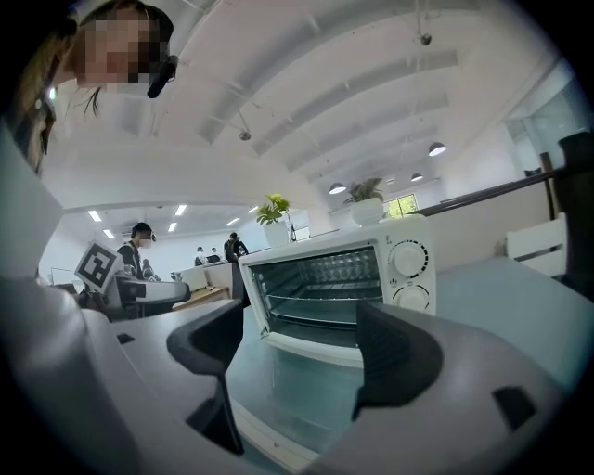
(1) Find the depth of pixel (413, 219).
Solution: approx. 0.151 m
(2) Where along the depth axis is pixel (385, 120), counting from the camera?
Solution: approx. 2.515 m
(3) In this picture, how far from the camera is pixel (342, 350)?
Solution: approx. 0.232 m
(4) Please identify which of pixel (265, 271) and pixel (286, 125) is nearest the camera.
Solution: pixel (265, 271)
(5) How far away from the viewer does pixel (214, 150) sit?
Solution: approx. 2.572 m
(6) Estimate, in the real 3D scene, the distance from pixel (385, 120) to pixel (342, 350).
Solution: approx. 4.343 m
(7) Judge whether pixel (290, 325) lies more than 0.2 m away from the camera.
Solution: yep
